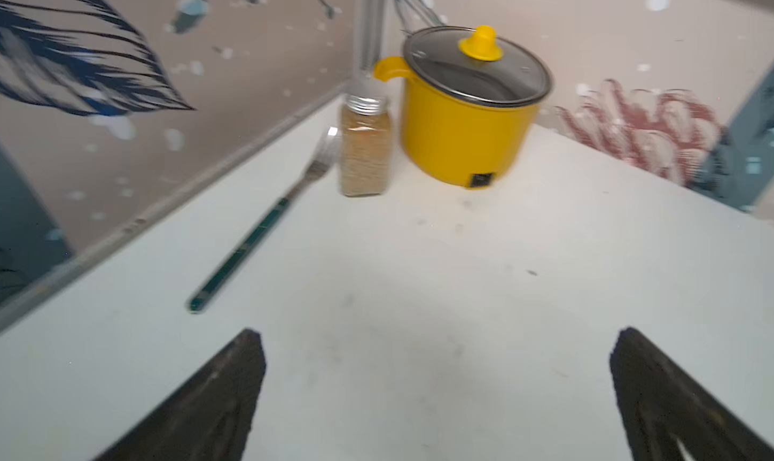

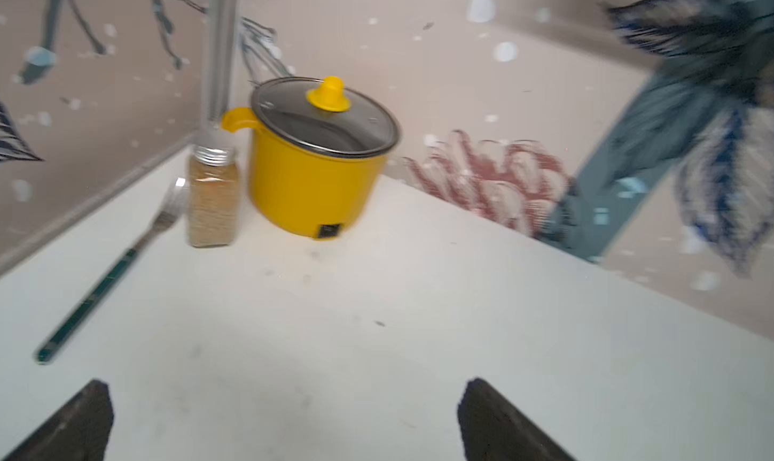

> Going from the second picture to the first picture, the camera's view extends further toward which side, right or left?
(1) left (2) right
1
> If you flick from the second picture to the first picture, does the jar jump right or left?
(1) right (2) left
1
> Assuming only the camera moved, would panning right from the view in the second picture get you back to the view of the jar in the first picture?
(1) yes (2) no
2
